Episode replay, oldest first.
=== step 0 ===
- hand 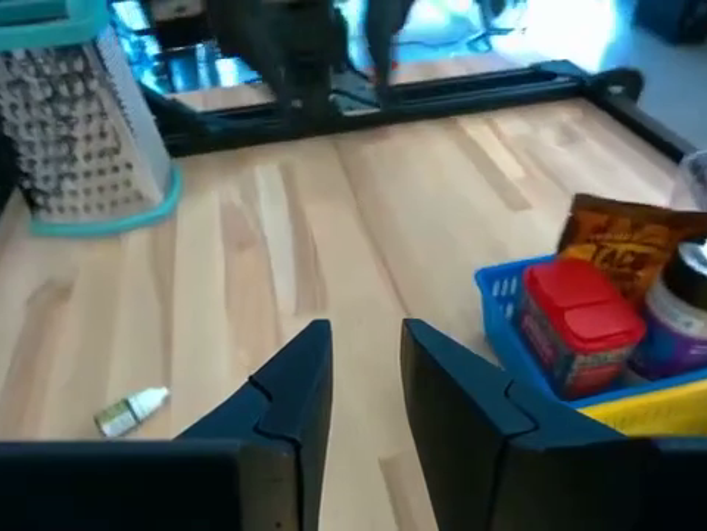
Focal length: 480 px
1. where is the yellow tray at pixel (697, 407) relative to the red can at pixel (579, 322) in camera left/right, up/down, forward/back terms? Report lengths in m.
right 0.072 m / down 0.050 m / forward 0.007 m
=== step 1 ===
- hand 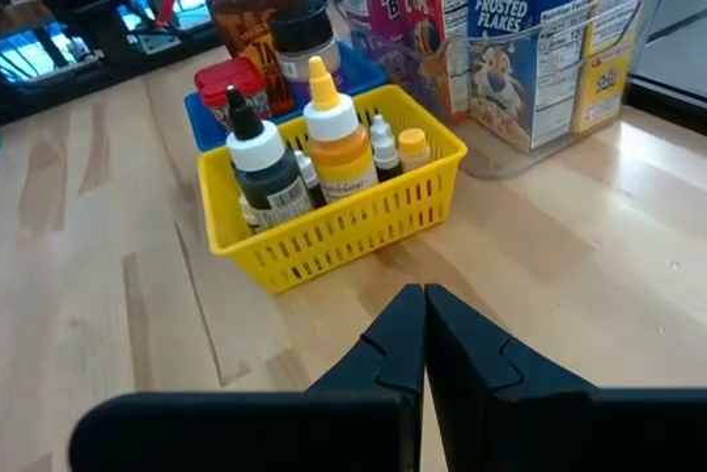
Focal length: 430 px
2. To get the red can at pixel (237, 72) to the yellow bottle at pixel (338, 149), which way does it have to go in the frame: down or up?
down
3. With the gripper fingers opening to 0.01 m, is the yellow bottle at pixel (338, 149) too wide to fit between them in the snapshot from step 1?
yes
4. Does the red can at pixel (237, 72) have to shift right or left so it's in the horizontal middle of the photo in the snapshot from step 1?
right
